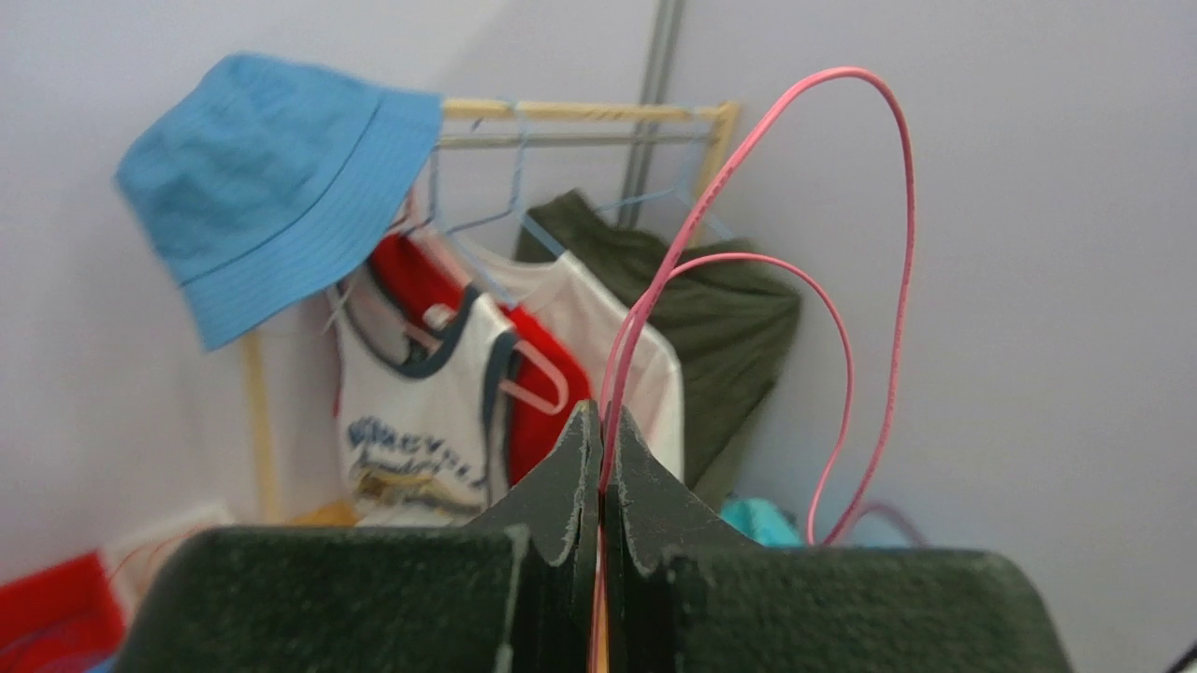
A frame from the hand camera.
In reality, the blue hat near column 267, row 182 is 9.0 inches wide.
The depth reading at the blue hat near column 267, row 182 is 16.5 inches.
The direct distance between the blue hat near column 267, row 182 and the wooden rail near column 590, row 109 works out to 13.2 inches.
